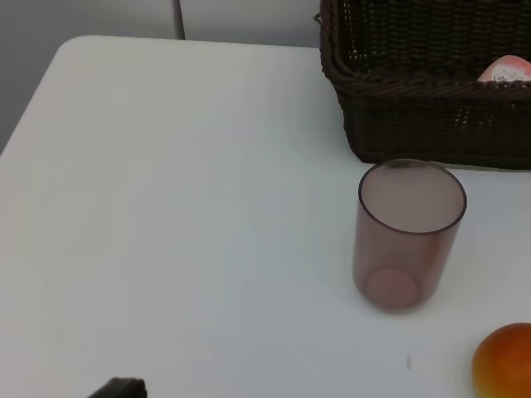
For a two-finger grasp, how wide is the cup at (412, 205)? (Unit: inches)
about 2.5 in

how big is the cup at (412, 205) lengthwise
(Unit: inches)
about 4.3 in

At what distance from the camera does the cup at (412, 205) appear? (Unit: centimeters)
about 43.8 cm

